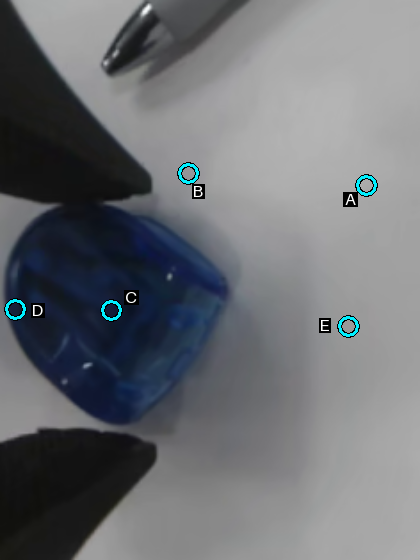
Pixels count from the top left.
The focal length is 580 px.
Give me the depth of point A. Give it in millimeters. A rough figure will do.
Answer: 113 mm
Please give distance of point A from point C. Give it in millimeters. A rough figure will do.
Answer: 55 mm
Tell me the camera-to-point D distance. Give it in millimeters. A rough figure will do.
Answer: 118 mm
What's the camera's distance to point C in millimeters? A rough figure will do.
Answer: 112 mm
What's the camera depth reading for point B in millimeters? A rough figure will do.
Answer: 128 mm
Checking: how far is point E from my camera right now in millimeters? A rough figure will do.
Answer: 112 mm
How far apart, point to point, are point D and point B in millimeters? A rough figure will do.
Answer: 45 mm
